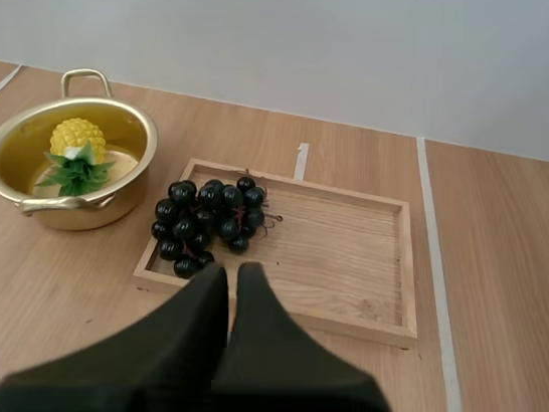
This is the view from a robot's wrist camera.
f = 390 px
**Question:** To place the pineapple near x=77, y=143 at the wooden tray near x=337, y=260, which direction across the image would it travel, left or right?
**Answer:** Right.

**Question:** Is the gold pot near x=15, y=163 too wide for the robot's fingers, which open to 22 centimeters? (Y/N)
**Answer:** N.

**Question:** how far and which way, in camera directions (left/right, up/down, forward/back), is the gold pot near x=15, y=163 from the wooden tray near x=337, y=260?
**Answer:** 34.4 centimeters left / 10.2 centimeters up / 0.9 centimeters forward.

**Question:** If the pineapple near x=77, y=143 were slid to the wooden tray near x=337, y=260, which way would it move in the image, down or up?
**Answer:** Down.

